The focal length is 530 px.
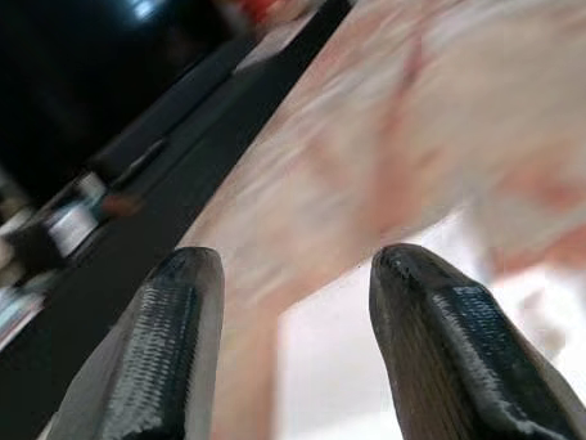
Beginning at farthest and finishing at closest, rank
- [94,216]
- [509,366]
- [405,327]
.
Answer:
1. [94,216]
2. [405,327]
3. [509,366]

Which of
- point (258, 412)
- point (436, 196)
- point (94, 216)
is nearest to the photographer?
point (258, 412)

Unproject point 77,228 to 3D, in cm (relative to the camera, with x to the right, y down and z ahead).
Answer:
(-44.8, 1.7, 105.9)

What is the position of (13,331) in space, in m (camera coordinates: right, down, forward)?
(-0.492, 0.196, 0.885)

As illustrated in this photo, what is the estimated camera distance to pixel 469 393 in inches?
2.42

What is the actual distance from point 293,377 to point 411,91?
30.7cm

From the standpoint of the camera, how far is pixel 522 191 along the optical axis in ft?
0.834

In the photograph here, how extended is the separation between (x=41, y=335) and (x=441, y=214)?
2.723ft

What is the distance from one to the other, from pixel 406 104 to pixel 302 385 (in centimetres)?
28.5

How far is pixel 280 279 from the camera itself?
0.301 meters

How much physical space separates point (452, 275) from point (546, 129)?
242 mm

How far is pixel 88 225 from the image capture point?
1.078m

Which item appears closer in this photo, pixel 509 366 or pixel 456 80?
pixel 509 366

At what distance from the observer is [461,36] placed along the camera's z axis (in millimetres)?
512

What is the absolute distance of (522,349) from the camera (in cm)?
6.6

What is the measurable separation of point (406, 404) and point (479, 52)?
1.395 feet

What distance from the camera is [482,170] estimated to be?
11.32 inches

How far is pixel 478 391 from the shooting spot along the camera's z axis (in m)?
0.061

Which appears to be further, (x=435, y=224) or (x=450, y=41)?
(x=450, y=41)

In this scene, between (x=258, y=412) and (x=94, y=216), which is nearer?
(x=258, y=412)

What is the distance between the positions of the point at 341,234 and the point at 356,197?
39 millimetres

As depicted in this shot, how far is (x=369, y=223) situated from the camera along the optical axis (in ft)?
0.993

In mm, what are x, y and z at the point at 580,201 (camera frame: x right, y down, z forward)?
(122, -8, 230)
